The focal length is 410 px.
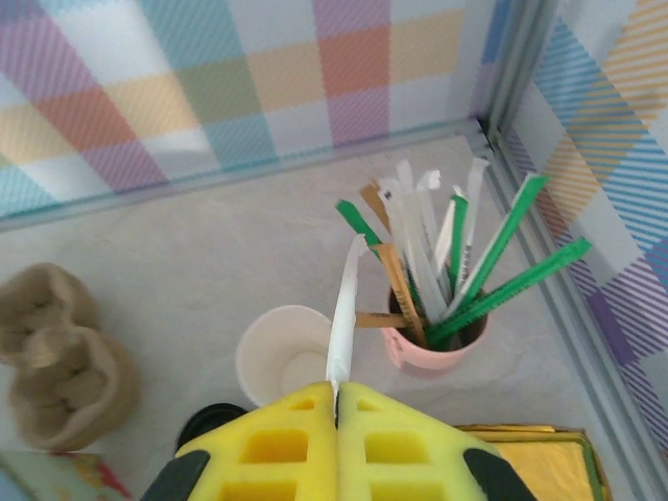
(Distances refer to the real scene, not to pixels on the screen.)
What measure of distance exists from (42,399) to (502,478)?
1.649ft

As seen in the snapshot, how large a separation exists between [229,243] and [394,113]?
0.998 ft

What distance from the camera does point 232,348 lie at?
49.1 cm

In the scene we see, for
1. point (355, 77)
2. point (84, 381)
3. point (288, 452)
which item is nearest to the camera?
point (288, 452)

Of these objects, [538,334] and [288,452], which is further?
[538,334]

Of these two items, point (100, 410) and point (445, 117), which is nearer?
point (100, 410)

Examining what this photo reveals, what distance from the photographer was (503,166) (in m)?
0.584

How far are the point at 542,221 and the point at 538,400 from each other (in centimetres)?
23.3

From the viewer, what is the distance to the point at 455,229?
0.346 metres

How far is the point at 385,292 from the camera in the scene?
0.502 m

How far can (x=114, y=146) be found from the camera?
1.848 feet

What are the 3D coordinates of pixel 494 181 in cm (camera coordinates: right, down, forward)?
(23.0, -9.9, 56.9)

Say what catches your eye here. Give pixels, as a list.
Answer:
- white stick (343,314)

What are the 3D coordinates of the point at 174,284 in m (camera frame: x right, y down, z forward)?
(-0.203, 0.043, 0.539)

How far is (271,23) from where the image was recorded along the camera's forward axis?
45.6 cm

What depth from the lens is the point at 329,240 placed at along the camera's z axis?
54.5 centimetres

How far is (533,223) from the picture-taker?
1.760 ft

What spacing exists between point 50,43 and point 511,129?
1.962ft
